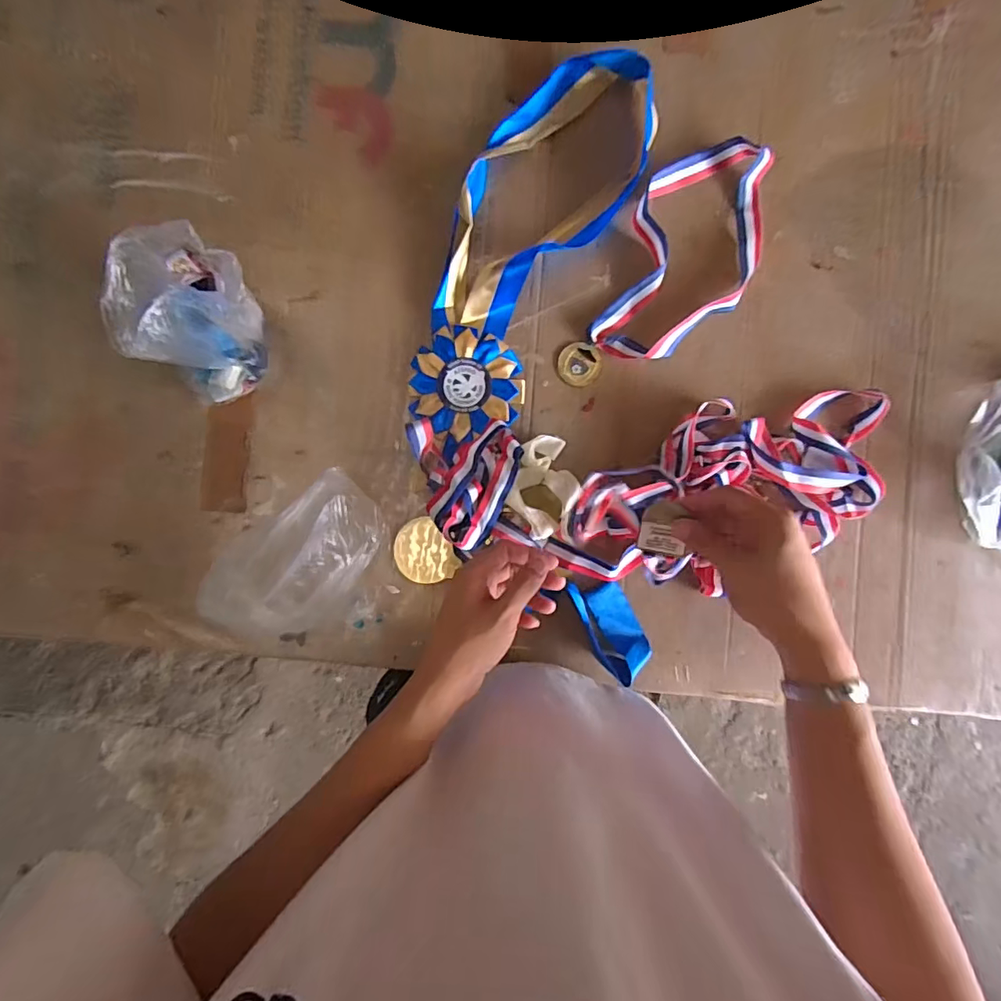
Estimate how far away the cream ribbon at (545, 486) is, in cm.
57.1
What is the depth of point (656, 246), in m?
0.57
